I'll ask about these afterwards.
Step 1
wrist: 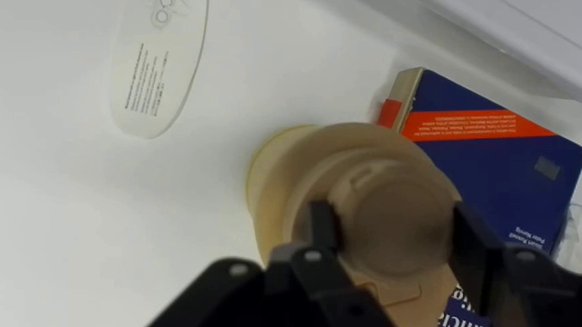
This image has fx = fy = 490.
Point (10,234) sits 38.6 cm from the camera.
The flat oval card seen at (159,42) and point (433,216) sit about 30.3 cm from each other.
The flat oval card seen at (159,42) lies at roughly 39.7 cm from the camera.
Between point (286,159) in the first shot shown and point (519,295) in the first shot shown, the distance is 12.2 cm.
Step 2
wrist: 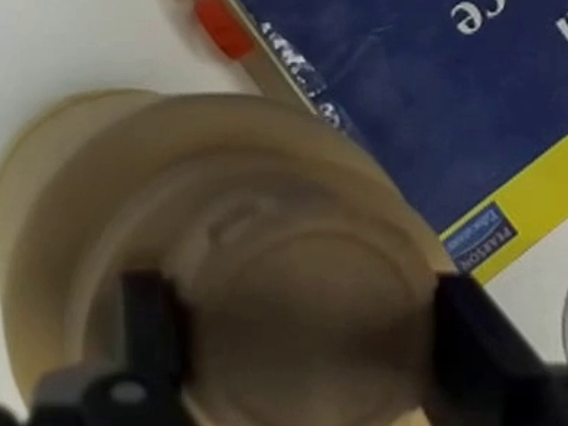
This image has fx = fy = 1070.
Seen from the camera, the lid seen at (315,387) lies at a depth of 16.3 cm.
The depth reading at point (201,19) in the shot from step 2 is 39.3 cm.
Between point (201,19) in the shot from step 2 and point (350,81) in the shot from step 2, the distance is 5.9 cm.
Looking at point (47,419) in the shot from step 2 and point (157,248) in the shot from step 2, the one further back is point (157,248) in the shot from step 2.
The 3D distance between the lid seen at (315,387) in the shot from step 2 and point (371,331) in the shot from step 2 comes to 1.2 cm.
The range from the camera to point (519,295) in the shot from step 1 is 10.2 cm.
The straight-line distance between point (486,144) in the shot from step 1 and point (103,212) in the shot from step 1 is 32.2 cm.
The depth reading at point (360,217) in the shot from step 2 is 16.6 cm.
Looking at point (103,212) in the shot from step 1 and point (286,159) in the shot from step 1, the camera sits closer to point (286,159) in the shot from step 1.
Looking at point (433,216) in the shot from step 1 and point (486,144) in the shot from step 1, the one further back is point (486,144) in the shot from step 1.
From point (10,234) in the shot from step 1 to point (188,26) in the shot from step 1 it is 21.4 cm.
